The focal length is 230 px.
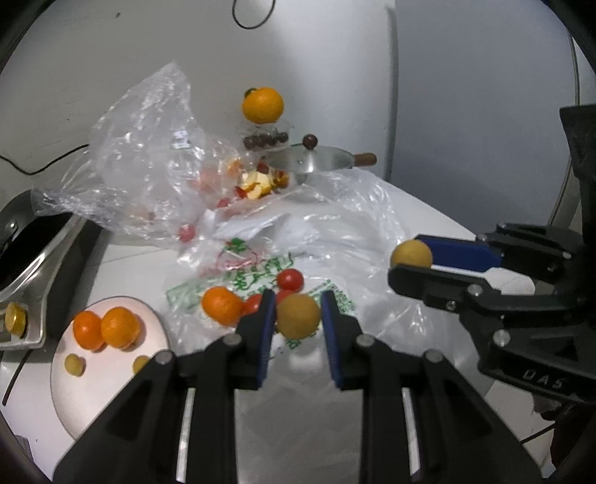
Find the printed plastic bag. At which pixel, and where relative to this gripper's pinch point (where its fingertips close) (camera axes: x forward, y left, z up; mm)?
(261, 272), offset (137, 42, -3)

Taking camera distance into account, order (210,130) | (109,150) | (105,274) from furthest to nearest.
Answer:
(210,130)
(105,274)
(109,150)

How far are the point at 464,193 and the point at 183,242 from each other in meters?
0.607

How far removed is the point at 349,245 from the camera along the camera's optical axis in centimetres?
26.8

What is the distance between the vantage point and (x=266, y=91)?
0.430 metres

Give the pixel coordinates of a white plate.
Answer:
[93,391]

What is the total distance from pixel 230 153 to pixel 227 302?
334 mm

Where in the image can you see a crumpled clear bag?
[149, 168]

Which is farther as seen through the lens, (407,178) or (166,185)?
(407,178)

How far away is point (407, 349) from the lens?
177mm

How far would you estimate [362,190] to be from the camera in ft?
0.848

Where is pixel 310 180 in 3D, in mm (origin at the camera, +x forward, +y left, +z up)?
(259, -16, 70)

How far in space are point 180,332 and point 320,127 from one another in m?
0.684

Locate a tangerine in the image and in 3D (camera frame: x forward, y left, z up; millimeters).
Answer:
(221, 304), at (191, 68, -57)

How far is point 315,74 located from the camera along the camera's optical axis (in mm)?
554

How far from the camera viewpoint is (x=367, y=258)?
0.840 ft

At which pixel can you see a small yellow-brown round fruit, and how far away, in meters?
(298,315), 0.113 meters

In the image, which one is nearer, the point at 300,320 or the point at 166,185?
the point at 300,320

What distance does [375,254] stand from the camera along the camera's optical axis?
0.248 meters

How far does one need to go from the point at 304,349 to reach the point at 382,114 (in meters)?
0.864

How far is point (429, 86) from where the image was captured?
38.9cm

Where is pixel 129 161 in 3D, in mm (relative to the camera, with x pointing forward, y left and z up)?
(231, 222, 105)
